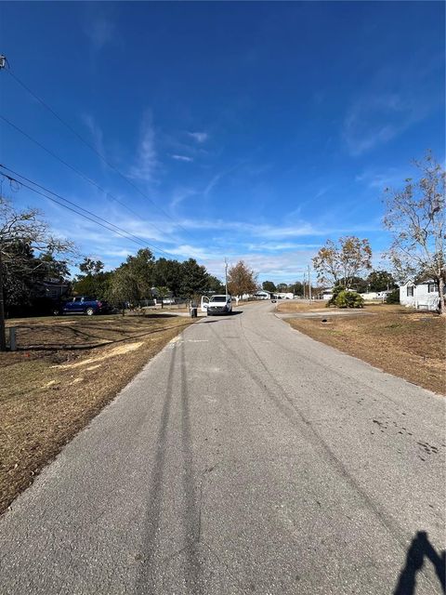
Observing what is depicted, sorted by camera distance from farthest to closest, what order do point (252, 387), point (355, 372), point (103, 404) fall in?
point (355, 372) > point (252, 387) > point (103, 404)

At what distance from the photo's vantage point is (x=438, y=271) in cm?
1930

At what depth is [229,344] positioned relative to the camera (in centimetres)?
1217

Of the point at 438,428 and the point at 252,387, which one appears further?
the point at 252,387

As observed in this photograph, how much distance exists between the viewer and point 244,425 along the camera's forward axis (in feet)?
14.8

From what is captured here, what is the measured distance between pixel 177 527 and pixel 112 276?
93.5 feet

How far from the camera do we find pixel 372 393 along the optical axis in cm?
598

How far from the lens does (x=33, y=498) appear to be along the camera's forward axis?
2863mm

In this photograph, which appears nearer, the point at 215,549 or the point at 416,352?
the point at 215,549

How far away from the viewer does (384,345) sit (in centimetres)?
1216

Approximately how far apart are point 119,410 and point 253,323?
675 inches

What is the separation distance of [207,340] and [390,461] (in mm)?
9995

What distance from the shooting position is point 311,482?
3.10m

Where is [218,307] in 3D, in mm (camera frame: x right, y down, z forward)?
(-381, 888, 30234)

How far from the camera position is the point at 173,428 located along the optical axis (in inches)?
174

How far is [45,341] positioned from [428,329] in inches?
611

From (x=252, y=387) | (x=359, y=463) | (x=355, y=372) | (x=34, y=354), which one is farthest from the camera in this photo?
(x=34, y=354)

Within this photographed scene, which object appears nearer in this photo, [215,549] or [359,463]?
[215,549]

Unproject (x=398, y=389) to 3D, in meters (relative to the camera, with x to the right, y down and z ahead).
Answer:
(3.33, 1.74, 6.32)

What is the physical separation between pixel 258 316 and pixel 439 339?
57.8 ft

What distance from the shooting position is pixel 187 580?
2035 millimetres

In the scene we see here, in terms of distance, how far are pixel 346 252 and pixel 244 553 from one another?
5477cm

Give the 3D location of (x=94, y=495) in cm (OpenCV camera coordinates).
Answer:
(-112, 173, 290)
